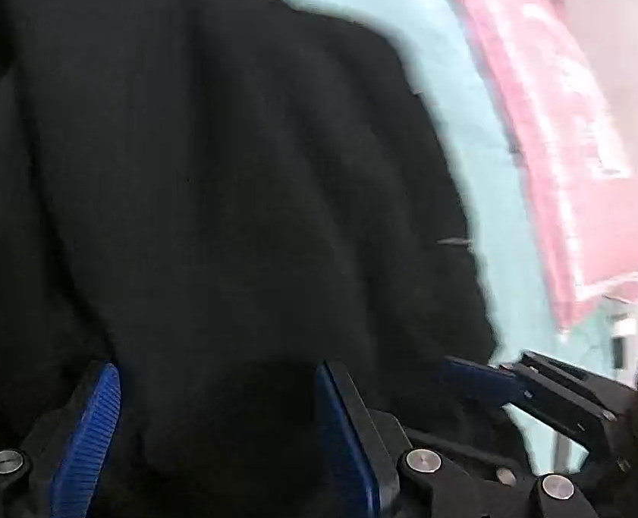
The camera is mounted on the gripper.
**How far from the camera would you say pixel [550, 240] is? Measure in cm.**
approximately 64.5 centimetres

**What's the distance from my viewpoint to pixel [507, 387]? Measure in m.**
approximately 0.202 metres

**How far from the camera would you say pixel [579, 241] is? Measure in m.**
approximately 0.638 metres

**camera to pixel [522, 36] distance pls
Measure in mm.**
approximately 698 millimetres

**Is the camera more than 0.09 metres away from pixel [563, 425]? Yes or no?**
yes

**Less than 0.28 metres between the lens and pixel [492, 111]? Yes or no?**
no

